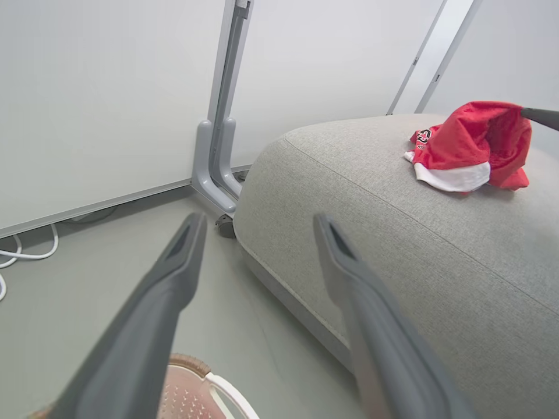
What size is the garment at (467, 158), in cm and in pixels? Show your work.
True span ≈ 11.3 cm
Edge pixels: (467, 103), (467, 191)
Apparent span = 191 - 103 = 88 px
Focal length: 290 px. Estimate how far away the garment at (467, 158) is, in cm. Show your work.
Depth = focal length × true span / apparent span = 290 × 11.3 / 88 = 37.2 cm
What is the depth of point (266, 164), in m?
0.490
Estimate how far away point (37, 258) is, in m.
0.546
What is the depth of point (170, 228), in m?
0.712
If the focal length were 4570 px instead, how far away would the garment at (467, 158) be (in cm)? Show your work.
Depth = focal length × true span / apparent span = 4570 × 11.3 / 88 = 586.8 cm
